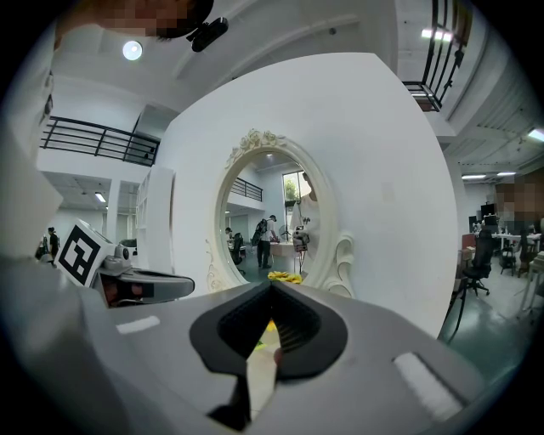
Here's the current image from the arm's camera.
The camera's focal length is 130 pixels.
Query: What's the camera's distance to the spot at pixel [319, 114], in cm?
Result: Roughly 38.8 cm
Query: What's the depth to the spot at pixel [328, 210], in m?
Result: Roughly 0.336 m
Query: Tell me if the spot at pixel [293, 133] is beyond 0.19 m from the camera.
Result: Yes
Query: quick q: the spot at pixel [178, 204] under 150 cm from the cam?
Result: Yes
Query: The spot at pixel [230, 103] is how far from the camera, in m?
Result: Roughly 0.672 m
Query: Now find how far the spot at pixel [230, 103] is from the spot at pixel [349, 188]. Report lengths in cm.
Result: Roughly 91.2 cm
